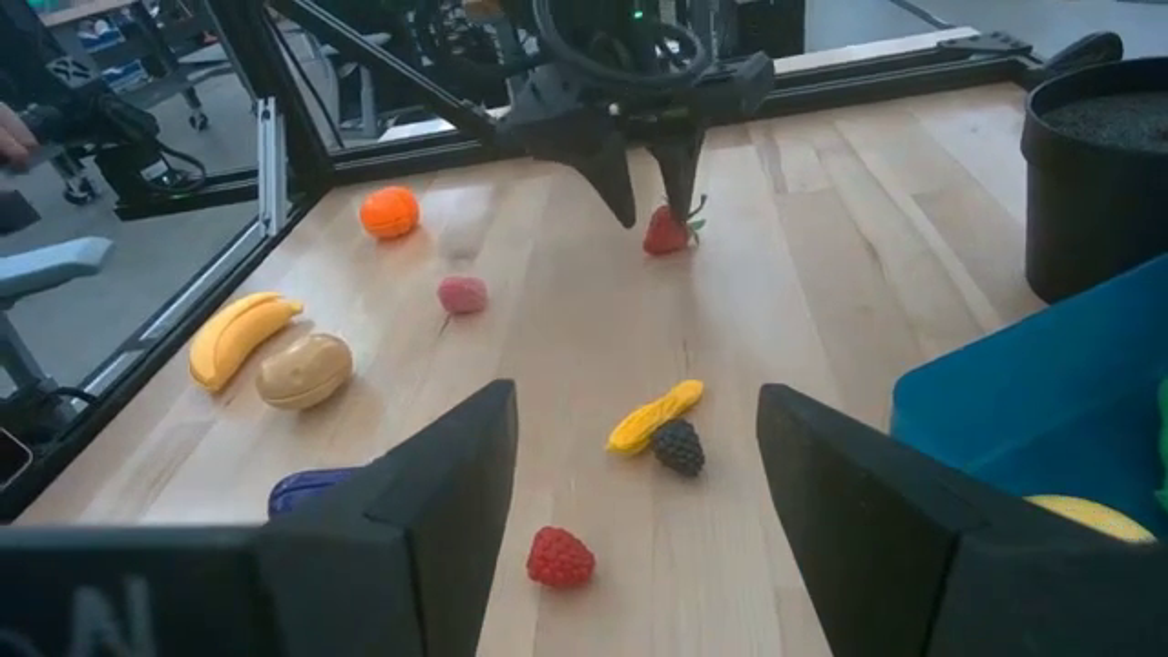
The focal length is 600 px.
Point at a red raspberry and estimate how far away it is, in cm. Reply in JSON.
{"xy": [561, 563], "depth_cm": 24.0}
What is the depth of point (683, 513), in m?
0.264
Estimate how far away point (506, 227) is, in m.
0.520
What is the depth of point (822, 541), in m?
0.084
